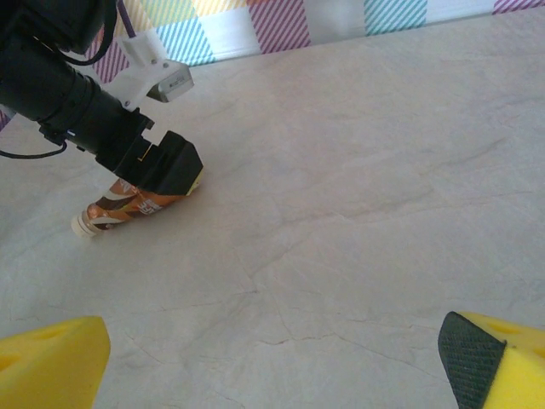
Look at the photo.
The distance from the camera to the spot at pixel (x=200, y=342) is 30.4 centimetres.
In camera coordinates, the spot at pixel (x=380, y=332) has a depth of 26.8 centimetres.
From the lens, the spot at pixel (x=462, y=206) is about 31.2 centimetres away.
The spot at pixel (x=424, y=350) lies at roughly 25.3 centimetres from the camera.
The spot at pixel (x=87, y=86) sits 28.5 centimetres from the camera.
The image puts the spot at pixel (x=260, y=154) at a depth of 42.9 centimetres.
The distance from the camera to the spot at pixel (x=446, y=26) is 47.9 centimetres.
